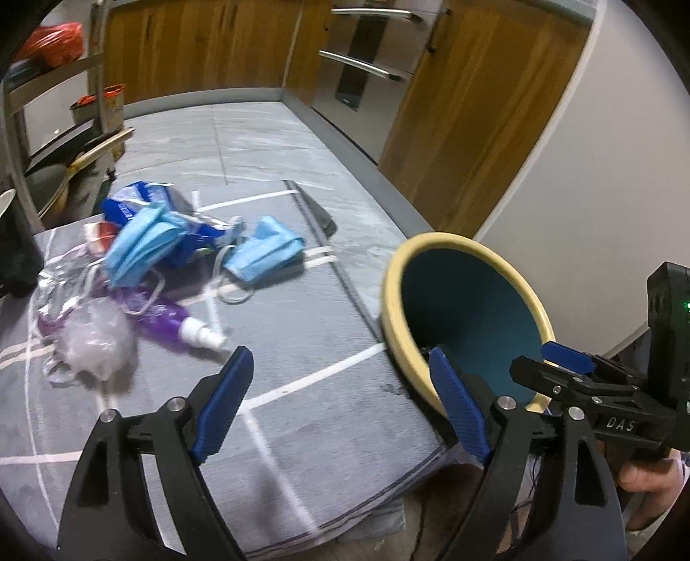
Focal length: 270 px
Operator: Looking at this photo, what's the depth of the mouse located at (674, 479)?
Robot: I don't see any mouse in this image.
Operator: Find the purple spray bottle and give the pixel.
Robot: (172, 324)
